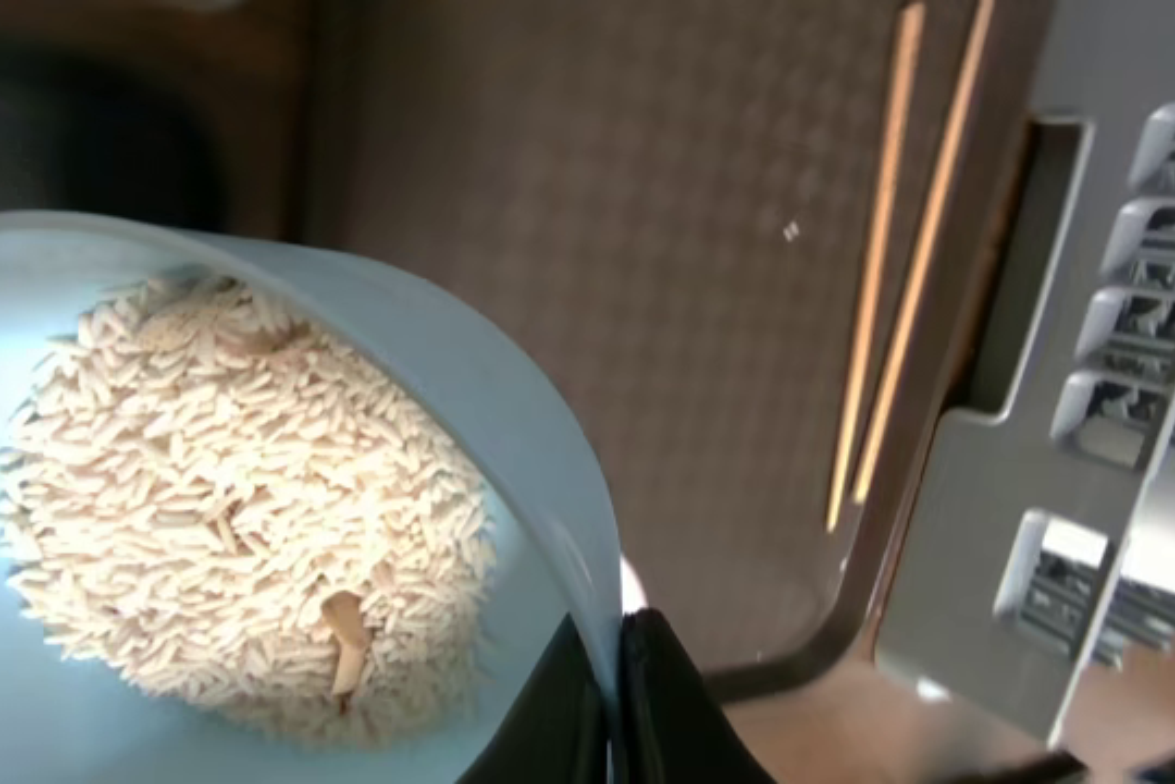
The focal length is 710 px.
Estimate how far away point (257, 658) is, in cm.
12.1
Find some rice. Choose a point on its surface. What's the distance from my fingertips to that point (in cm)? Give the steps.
Where the fingertips would meet: pixel (599, 643), depth ≈ 9.5 cm
Rice: pixel (236, 482), depth ≈ 11.0 cm
Ahead = object depth − fingertip depth = 11.0 − 9.5 = 1.5 cm
Right of the fingertips ≈ -5.7 cm
Down from the fingertips ≈ -2.0 cm
Straight-line distance = √(ahead² + right² + down²) = √(1.5² + (-5.7)² + (-2.0)²) = 6.2 cm
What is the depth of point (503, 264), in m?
0.24
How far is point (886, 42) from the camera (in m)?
0.30
